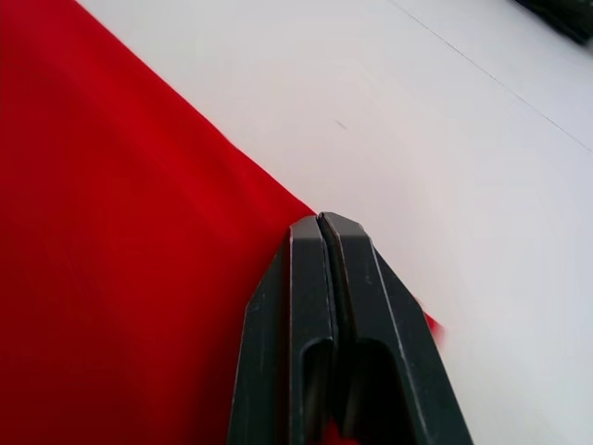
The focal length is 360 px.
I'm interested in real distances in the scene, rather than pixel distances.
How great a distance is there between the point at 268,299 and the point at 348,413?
24 millimetres

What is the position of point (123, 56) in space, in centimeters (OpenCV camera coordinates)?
(-5.8, -5.5, 12.1)

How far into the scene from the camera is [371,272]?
2.55 inches

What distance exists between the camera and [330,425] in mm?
63

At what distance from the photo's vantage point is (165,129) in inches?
4.22

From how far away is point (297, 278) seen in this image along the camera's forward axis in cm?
6.4

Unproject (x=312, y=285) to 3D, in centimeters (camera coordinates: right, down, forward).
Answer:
(0.3, 1.1, 6.4)

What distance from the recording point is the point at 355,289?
0.201 ft

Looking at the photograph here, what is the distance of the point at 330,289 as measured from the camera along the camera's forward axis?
0.064 meters

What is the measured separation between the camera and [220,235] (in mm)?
96

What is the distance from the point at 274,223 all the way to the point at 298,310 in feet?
0.140

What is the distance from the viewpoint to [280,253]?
0.075 m

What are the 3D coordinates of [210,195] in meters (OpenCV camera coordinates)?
(-0.024, -0.007, 0.100)

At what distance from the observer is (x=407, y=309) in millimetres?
61
